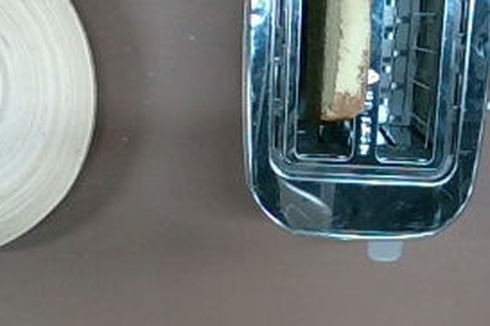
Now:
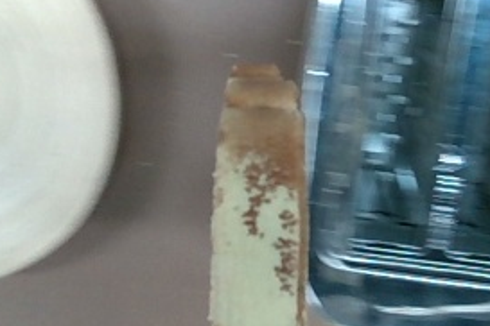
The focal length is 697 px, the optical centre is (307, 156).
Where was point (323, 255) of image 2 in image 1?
[270, 167]
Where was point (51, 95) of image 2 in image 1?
[38, 82]
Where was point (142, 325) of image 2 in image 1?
[131, 286]
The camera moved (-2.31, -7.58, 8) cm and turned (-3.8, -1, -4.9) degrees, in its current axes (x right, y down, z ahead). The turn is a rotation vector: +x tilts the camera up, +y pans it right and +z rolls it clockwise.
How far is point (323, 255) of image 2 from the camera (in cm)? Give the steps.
Match in image 1: (270, 167)
Lens distortion: small
With the camera's turn undone = (270, 167) rotated by (3.8, 1, 4.9) degrees = (283, 118)
Parallax in y = 118 - 255 = -137 px
Pixels from centre = 118 - 156 = -38 px
Depth = (focal length · move down - pixels from centre · move ahead) / parallax = (697 · (-7.58) - (-38) · 8) / (-137) = (-5283.26 - (-304)) / (-137) = -4979.26 / (-137) = 36.3 cm
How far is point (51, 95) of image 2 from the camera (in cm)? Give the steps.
Match in image 1: (38, 82)
Lens distortion: small
With the camera's turn undone = (38, 82) rotated by (3.8, 1, 4.9) degrees = (58, 13)
Parallax in y = 13 - 95 = -82 px
Pixels from centre = 13 - 156 = -143 px
Depth = (focal length · move down - pixels from centre · move ahead) / parallax = (697 · (-7.58) - (-143) · 8) / (-82) = (-5283.26 - (-1144)) / (-82) = -4139.26 / (-82) = 50.5 cm
